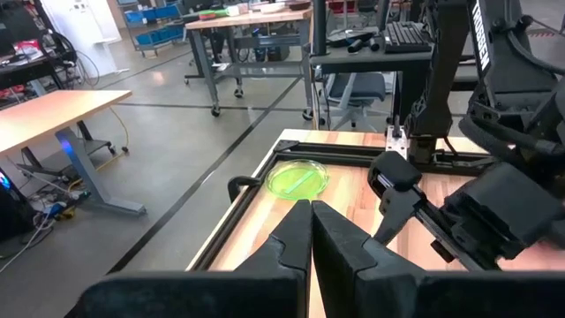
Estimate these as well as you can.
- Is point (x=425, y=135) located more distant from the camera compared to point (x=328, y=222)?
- yes
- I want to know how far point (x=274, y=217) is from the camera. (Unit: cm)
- roughly 61.1 centimeters
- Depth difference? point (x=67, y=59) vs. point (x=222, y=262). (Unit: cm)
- roughly 171.2 centimeters
